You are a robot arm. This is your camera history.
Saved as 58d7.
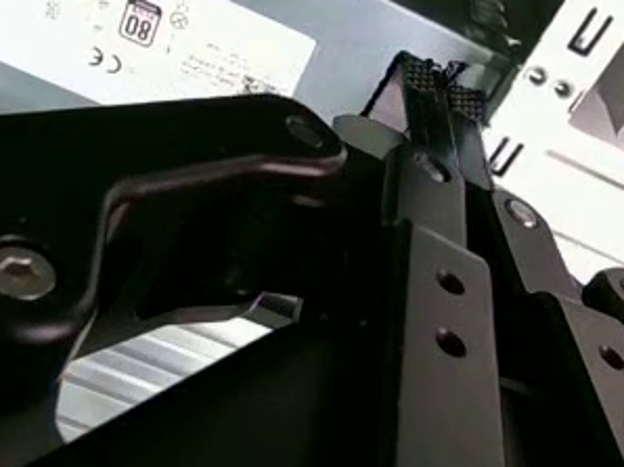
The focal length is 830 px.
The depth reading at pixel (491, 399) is 3.1 inches.
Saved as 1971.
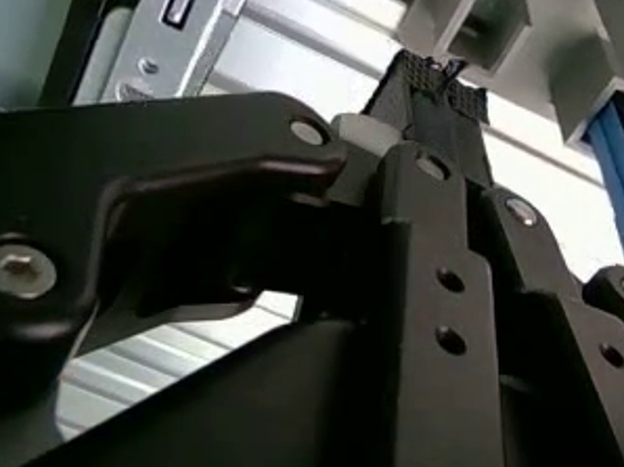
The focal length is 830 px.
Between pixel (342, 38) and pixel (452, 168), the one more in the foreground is pixel (452, 168).
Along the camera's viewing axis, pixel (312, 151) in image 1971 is 4.3 inches out.
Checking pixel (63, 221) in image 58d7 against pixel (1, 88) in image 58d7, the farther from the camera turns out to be pixel (1, 88) in image 58d7.
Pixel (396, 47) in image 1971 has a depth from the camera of 14.6 inches.
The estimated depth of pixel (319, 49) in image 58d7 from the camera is 8.1 inches.
